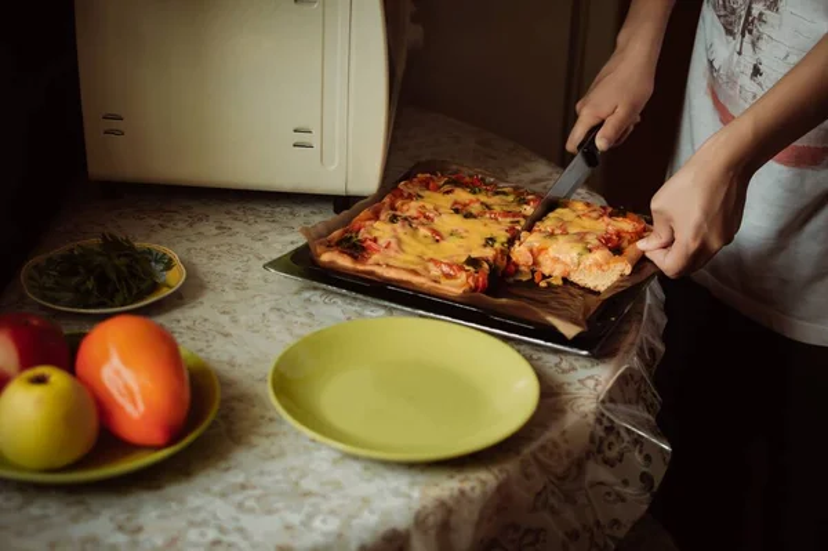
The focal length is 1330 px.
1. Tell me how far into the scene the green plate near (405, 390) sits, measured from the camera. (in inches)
The depth of the green plate near (405, 390) is 42.9 inches.
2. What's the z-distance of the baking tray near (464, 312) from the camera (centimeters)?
The baking tray near (464, 312) sits 120.5 centimeters from the camera.
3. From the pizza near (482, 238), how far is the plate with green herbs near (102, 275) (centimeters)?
The estimated distance from the plate with green herbs near (102, 275) to the pizza near (482, 238) is 37.6 centimeters.
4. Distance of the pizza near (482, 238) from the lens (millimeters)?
From the viewpoint of this photo, the pizza near (482, 238) is 1335 millimeters away.
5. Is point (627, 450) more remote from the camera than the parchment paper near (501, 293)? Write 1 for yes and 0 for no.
0
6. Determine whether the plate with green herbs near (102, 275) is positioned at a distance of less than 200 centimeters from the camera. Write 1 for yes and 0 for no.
1
